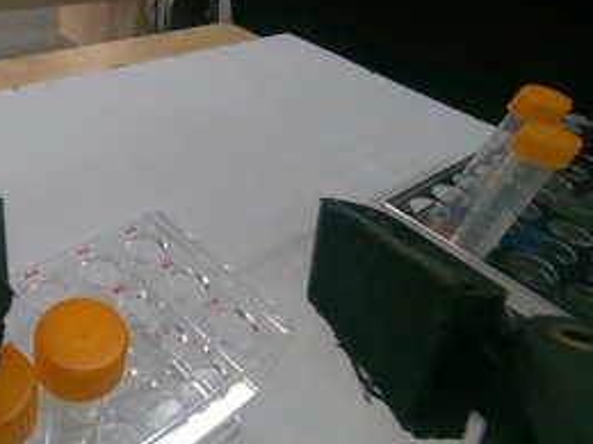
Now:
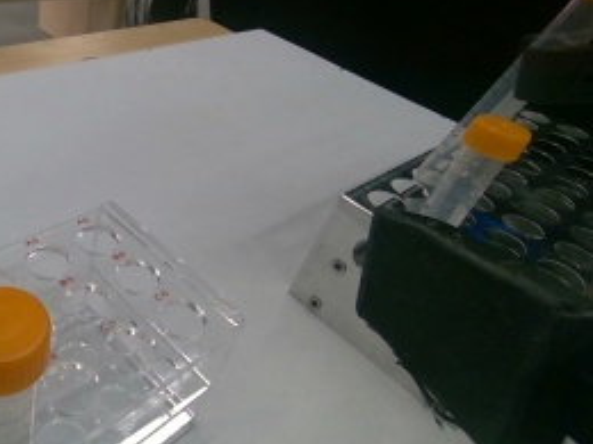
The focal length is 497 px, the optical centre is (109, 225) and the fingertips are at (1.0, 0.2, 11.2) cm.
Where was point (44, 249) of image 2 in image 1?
[95, 258]
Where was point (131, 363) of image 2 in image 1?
[177, 369]
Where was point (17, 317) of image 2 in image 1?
[97, 327]
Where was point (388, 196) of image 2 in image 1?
[428, 203]
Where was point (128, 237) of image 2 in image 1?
[176, 246]
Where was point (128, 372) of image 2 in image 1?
[179, 377]
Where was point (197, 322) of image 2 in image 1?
[247, 329]
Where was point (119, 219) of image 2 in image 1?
[166, 228]
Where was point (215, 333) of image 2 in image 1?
[265, 340]
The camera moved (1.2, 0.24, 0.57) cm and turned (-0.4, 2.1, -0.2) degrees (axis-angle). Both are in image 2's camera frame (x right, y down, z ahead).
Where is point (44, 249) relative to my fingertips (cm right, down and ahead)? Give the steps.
Match in image 1: (95, 258)
Lens distortion: small
With the camera's turn undone = (95, 258) rotated by (0.4, -2.1, 0.2) degrees = (77, 254)
Parallax in x = 77 − 44 = 33 px
Pixels from centre = 77 − 109 = -32 px
Depth = (focal length × move right − pixels from centre × move ahead) ÷ parallax = (497 × 1.2 − (-32) × 0.57) ÷ 33 = (596.4 − (-18.24)) ÷ 33 = 614.64 ÷ 33 = 18.6 cm
Right of the camera = (x − centre x) × depth ÷ focal length = (44 − 109) × 18.6 ÷ 497 = -2.4 cm
Down from the camera = (y − centre y) × depth ÷ focal length = (249 − 225) × 18.6 ÷ 497 = 0.9 cm
Offset = (right, down, depth) − fingertips = (-2.4, 0.9, 18.6) − (1.0, 0.2, 11.2) = (-3.4, 0.7, 7.4) cm
If I closed now, would that point be between the fingertips? no
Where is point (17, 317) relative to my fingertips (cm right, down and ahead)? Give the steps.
Match in image 1: (97, 327)
Lens distortion: small
With the camera's turn undone = (97, 327) rotated by (0.4, -2.1, 0.2) degrees = (78, 323)
Parallax in x = 78 − 17 = 61 px
Pixels from centre = 78 − 109 = -31 px
Depth = (focal length × move right − pixels from centre × move ahead) ÷ parallax = (497 × 1.2 − (-31) × 0.57) ÷ 61 = (596.4 − (-17.67)) ÷ 61 = 614.07 ÷ 61 = 10.1 cm
Right of the camera = (x − centre x) × depth ÷ focal length = (17 − 109) × 10.1 ÷ 497 = -1.9 cm
Down from the camera = (y − centre y) × depth ÷ focal length = (317 − 225) × 10.1 ÷ 497 = 1.9 cm
Offset = (right, down, depth) − fingertips = (-1.9, 1.9, 10.1) − (1.0, 0.2, 11.2) = (-2.9, 1.7, -1.1) cm
If I closed now, would that point be between the fingertips? maybe
